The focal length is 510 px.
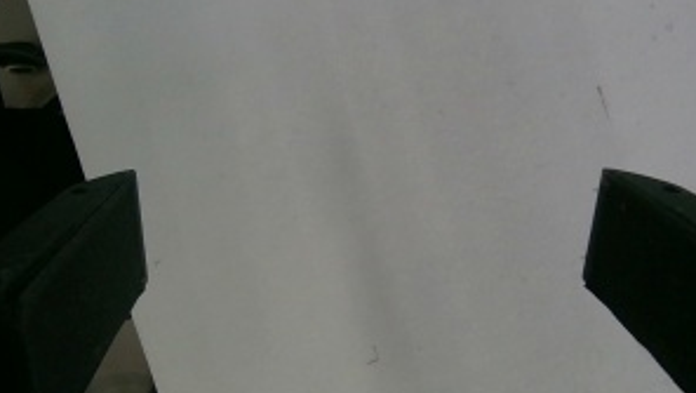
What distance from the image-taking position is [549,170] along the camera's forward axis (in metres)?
0.236

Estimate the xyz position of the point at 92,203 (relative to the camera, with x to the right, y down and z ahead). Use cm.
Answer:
(-4.2, 0.1, 8.1)

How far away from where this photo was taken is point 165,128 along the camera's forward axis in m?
0.231

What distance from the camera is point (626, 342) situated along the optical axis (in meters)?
0.241

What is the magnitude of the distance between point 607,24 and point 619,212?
0.179 meters

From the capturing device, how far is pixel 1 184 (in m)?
0.350

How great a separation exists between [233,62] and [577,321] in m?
0.195

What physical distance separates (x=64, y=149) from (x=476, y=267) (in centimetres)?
30.7

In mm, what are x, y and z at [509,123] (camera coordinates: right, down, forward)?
(73, -33, 234)

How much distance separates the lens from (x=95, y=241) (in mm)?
78

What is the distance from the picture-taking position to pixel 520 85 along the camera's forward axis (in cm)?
23.4

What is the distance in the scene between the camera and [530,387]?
241 millimetres

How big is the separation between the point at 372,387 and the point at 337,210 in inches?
3.22

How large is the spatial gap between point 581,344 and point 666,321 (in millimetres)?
176

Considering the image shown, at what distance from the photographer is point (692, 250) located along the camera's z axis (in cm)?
7.4

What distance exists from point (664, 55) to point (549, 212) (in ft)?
0.290

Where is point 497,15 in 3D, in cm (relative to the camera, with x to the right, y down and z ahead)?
(6.8, -8.3, 23.2)

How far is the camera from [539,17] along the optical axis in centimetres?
23.2
